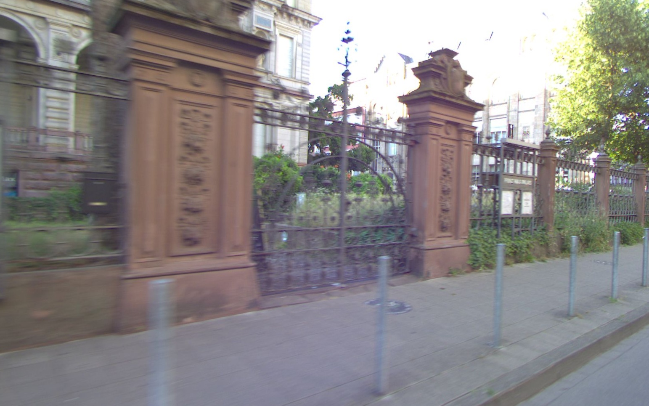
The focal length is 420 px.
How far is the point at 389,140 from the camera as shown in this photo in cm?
620

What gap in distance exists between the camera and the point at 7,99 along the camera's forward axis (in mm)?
3724

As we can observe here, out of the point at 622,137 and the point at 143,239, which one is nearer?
the point at 143,239

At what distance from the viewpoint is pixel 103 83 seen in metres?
3.86

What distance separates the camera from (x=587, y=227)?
1032cm

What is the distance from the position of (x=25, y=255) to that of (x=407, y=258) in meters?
4.86

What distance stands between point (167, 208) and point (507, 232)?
6.32m

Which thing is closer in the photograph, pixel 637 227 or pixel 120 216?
pixel 120 216

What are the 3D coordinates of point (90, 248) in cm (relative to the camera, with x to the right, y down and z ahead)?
(-232, 44, 431)

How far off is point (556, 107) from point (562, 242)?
863 centimetres

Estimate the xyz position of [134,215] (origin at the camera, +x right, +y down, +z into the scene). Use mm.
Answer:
(-1739, 110, 3949)

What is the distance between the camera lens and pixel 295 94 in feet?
16.9

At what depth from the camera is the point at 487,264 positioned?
23.9ft

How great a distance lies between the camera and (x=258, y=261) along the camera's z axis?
24.4ft

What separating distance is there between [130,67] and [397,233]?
468cm

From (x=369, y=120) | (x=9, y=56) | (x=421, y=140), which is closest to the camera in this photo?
(x=9, y=56)

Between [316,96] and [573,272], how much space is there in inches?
215

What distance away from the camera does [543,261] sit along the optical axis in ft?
26.6

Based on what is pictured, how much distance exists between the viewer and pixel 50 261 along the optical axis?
398cm

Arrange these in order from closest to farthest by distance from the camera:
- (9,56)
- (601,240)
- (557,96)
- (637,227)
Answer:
(9,56) → (601,240) → (637,227) → (557,96)

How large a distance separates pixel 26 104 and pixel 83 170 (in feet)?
2.09

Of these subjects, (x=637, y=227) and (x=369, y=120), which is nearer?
(x=369, y=120)

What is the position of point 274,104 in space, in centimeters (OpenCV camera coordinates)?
(-59, -112, 498)
